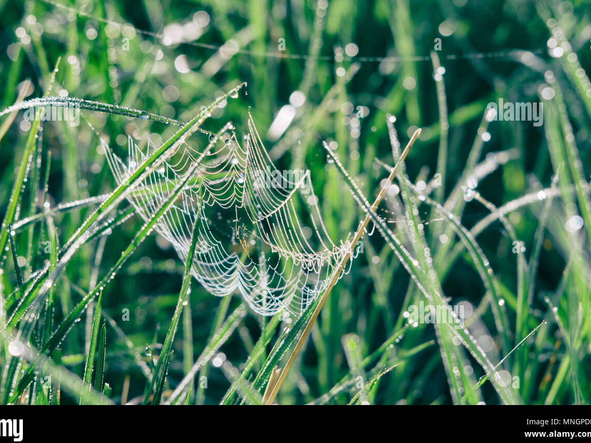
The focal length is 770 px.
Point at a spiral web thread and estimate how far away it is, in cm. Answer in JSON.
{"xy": [258, 222], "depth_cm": 31.5}
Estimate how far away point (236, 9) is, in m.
0.41
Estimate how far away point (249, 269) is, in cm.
31.7
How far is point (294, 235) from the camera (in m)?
0.33
